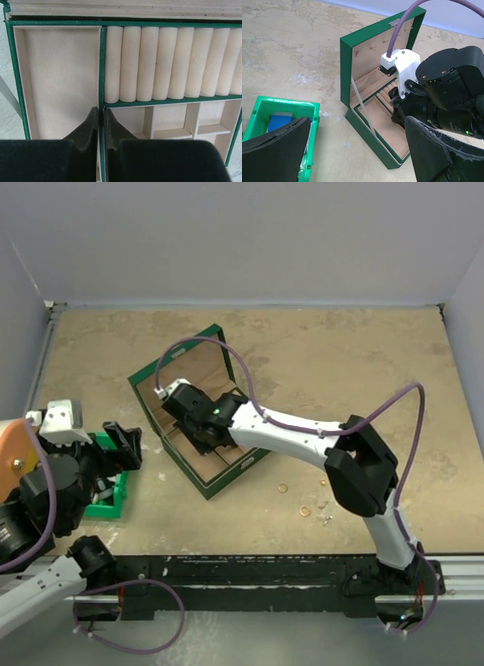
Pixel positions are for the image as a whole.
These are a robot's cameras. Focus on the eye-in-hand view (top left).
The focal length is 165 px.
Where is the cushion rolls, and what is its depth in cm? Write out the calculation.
Pixel: (170, 64)
Endpoints: (181, 99), (182, 27)
Size in the image = √((182 − 181)² + (99 − 27)²) = 72 px
Actual size ≈ 6.3 cm
Depth = focal length × actual size / size in the image = 165 × 6.3 / 72 = 14.4 cm
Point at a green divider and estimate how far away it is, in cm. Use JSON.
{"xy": [101, 64], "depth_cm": 13.1}
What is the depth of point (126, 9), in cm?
12.4
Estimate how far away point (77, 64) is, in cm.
14.3
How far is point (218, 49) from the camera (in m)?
0.142
